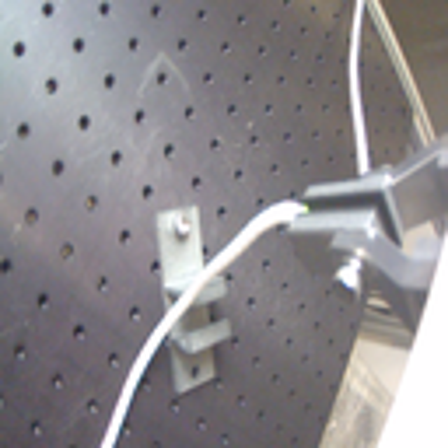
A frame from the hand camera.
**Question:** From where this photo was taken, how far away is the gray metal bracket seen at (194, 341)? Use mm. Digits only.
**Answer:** 208

